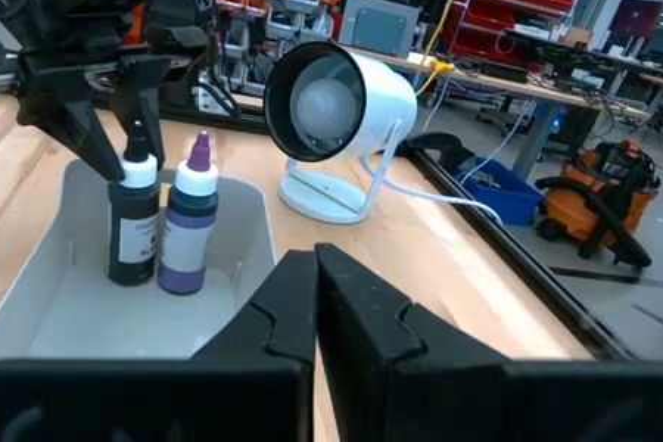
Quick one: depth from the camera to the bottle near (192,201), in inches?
12.3
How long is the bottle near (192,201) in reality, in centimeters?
11.8
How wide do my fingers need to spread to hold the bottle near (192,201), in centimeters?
3.1
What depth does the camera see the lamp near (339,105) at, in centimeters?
45.2
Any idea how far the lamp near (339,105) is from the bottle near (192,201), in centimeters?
20.1
